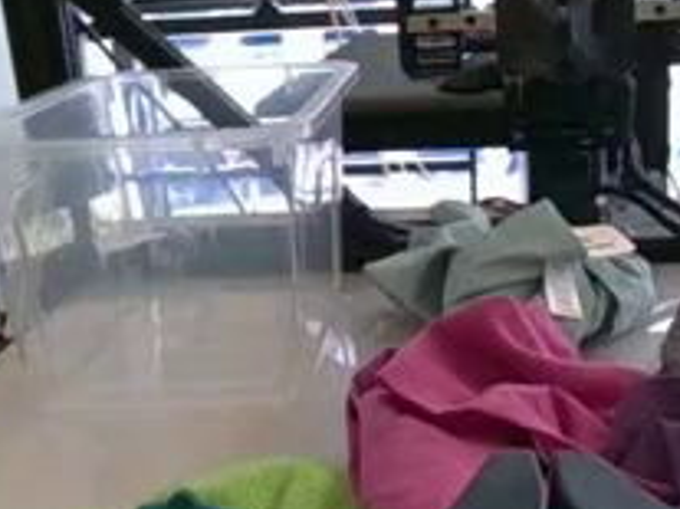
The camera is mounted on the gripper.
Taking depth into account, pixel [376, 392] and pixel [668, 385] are 117 millimeters apart.
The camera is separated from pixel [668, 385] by 386 millimeters.
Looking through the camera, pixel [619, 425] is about 392 millimeters away.
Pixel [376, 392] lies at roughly 433 millimeters from the camera.
